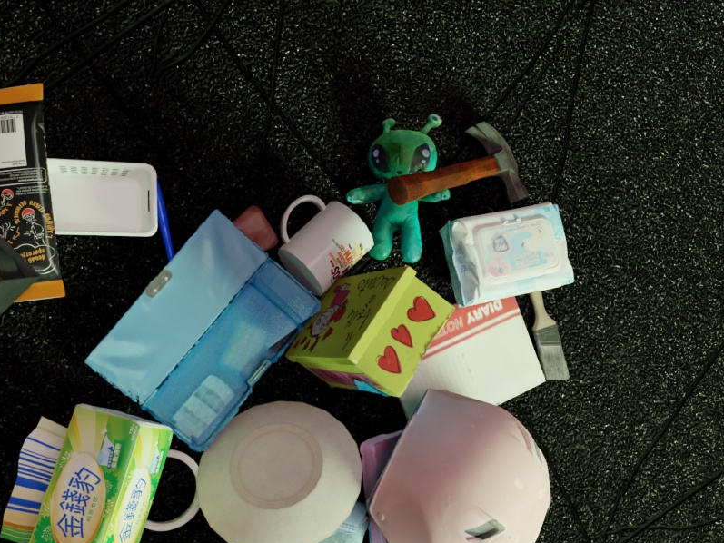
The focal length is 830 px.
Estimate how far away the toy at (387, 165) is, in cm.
104.6
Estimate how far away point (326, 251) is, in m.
0.96
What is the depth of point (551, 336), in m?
1.14
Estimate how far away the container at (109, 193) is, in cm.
92.2
